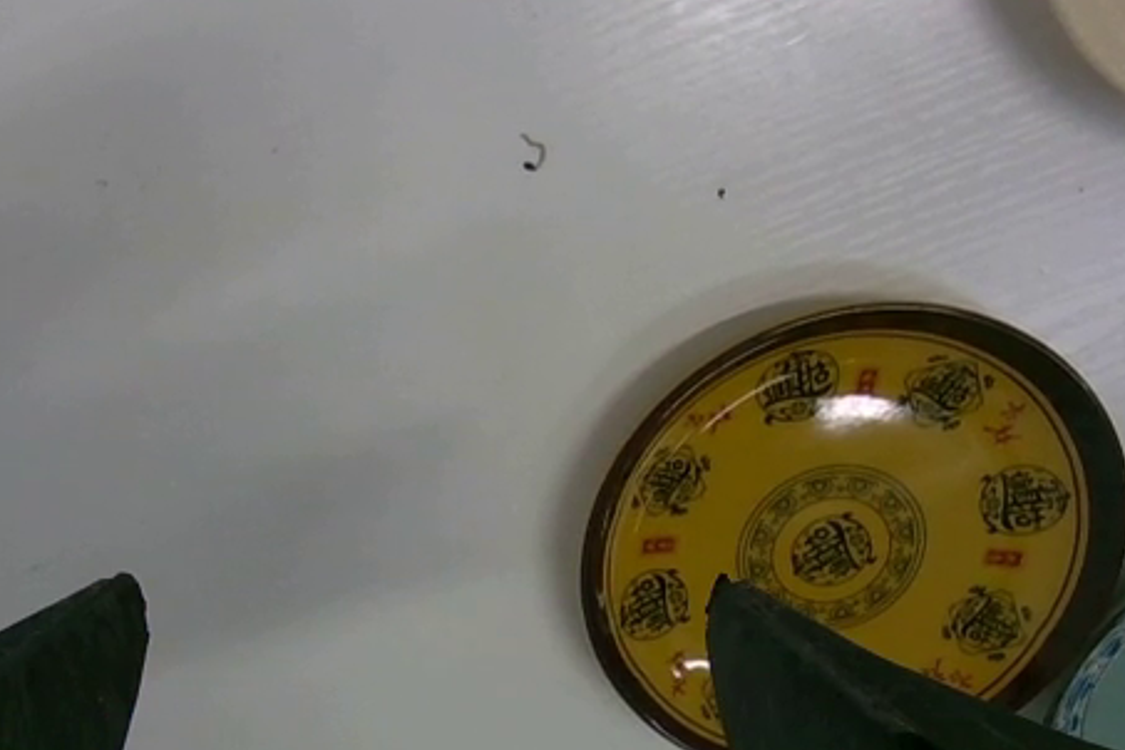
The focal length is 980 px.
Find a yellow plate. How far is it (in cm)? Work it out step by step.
Location: (900, 468)
Edge pixels: (581, 575), (1124, 468)
Apparent span = √((1124 − 581)² + (575 − 468)²) = 553 px
Real span ≈ 15.0 cm
Distance from the camera = focal length × real span ÷ apparent span = 980 × 15.0 ÷ 553 = 26.6 cm
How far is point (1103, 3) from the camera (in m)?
0.223
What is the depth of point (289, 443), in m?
0.278
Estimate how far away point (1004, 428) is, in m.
0.266
